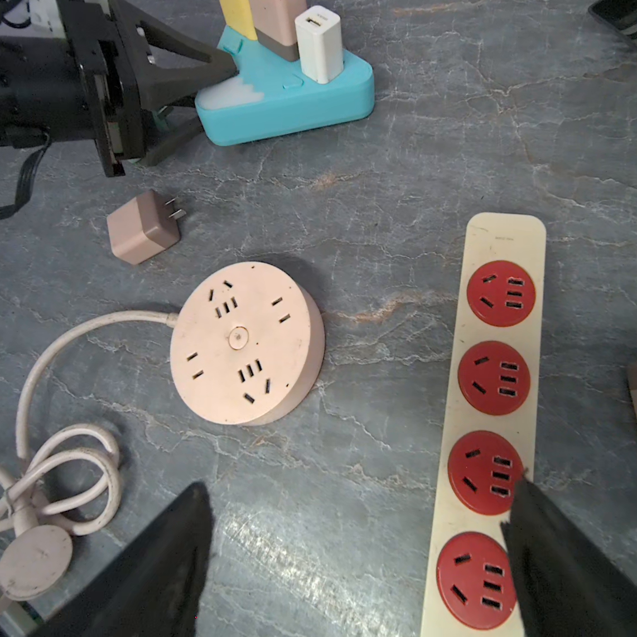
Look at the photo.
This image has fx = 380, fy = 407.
the white plug horizontal offset from tool tip (centimetres): 3 to the left
the white plug depth along approach from the fingertips (centimetres): 23
